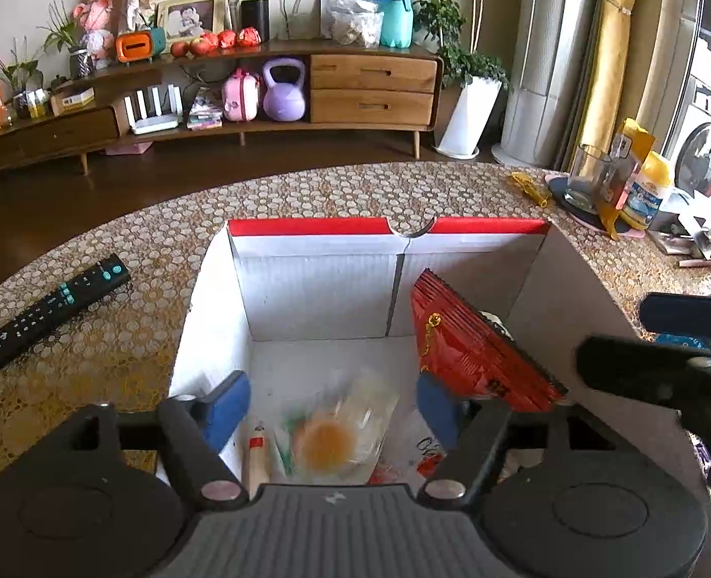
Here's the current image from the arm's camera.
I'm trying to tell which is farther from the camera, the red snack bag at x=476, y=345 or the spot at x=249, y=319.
the spot at x=249, y=319
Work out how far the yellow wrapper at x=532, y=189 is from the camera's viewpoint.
45.6 centimeters
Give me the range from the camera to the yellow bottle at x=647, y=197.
39.1 centimeters
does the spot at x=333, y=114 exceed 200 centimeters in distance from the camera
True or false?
false
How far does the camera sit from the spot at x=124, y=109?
128.1 centimeters
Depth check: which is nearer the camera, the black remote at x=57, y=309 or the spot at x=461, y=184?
the black remote at x=57, y=309
